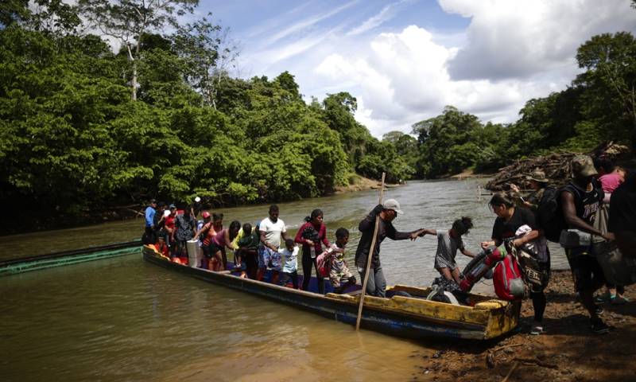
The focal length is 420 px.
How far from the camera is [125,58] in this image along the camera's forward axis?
35156mm

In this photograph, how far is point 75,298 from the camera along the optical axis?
9.70 meters

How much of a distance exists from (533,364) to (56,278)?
41.4ft

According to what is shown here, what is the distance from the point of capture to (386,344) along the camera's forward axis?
5445mm

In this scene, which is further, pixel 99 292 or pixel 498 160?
pixel 498 160

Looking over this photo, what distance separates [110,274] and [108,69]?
23.7 metres

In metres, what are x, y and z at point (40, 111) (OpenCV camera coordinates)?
(-14.32, -4.09, 21.45)

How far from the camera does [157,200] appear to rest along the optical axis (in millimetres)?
29828

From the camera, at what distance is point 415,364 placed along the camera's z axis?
4.77m

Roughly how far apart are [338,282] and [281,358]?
1.55 meters

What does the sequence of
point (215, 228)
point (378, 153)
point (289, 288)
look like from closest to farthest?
point (289, 288)
point (215, 228)
point (378, 153)

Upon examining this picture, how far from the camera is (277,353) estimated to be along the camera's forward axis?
5.70 m

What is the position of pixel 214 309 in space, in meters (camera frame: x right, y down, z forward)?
(-2.01, 2.29, 8.04)

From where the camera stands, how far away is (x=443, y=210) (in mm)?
21234

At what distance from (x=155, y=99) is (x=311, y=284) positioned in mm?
30129

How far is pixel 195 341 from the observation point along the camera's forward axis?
647 centimetres

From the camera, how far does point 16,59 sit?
23.3 metres

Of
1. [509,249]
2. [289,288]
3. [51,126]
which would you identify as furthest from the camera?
[51,126]

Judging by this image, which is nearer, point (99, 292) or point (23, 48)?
point (99, 292)

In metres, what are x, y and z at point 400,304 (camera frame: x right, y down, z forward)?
(1.08, 1.49, 5.45)

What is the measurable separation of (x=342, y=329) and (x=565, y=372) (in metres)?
3.11

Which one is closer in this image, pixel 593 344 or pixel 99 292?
pixel 593 344

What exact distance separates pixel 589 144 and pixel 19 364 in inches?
1432
